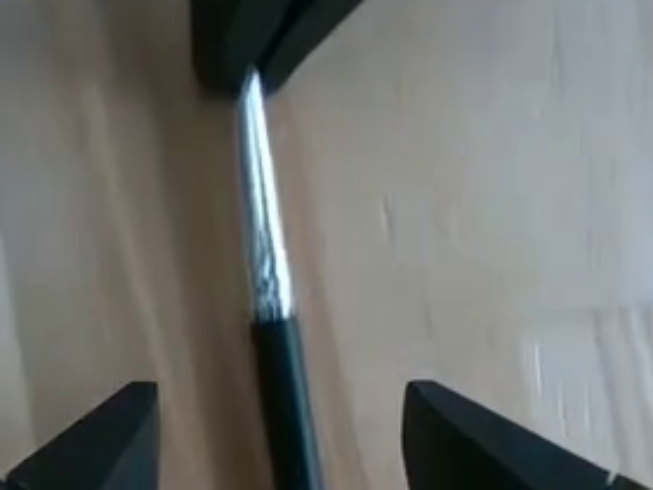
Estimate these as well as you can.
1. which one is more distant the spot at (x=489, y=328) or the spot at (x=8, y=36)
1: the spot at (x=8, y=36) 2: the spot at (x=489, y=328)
2
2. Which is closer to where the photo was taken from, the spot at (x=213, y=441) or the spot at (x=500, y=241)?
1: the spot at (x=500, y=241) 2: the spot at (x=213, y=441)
2
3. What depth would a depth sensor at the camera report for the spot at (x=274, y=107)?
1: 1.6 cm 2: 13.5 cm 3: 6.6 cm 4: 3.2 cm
2
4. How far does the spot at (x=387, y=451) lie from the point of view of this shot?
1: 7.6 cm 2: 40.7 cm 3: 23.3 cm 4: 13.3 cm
4
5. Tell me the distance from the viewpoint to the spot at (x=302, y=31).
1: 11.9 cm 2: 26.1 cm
1
